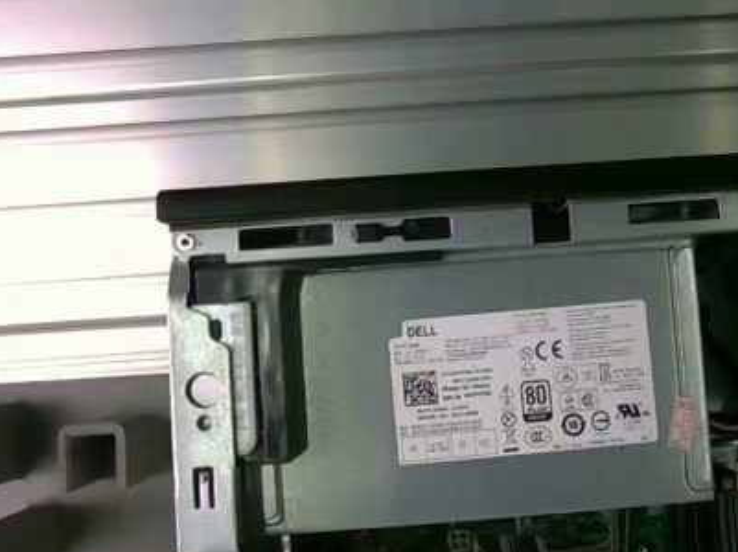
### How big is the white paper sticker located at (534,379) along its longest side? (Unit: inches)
~3.0 in

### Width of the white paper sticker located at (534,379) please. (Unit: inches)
~1.6 in

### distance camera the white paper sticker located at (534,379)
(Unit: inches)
~8.5 in

